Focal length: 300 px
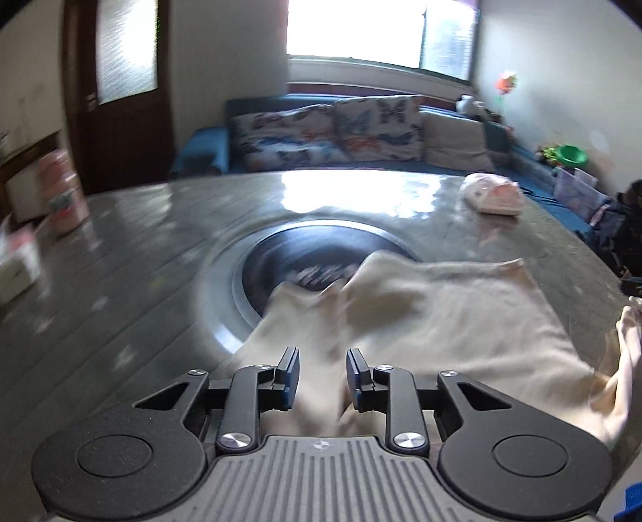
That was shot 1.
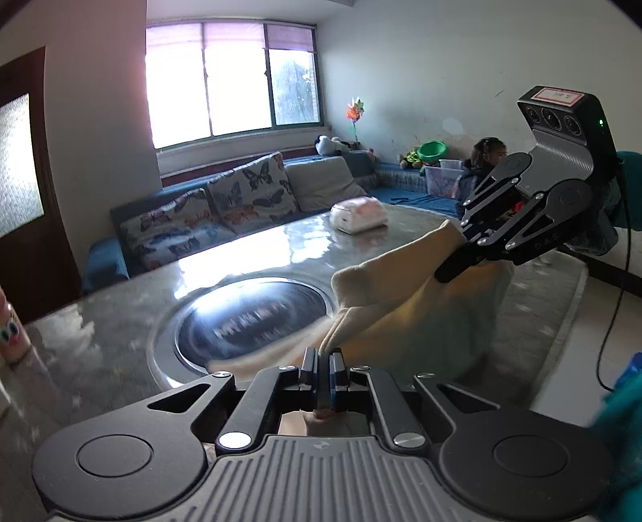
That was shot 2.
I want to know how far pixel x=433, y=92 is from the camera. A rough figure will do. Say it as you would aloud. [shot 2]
Two thousand forty-six millimetres
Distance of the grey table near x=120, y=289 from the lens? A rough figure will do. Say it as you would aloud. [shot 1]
Two hundred ninety-six millimetres
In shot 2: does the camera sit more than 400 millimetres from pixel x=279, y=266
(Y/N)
Y
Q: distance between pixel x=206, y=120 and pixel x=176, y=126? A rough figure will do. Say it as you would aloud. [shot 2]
Three hundred eleven millimetres
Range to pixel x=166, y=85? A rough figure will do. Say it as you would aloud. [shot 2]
Two thousand fifty-two millimetres
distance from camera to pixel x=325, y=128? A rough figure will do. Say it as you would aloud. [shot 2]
Three thousand two hundred eighteen millimetres
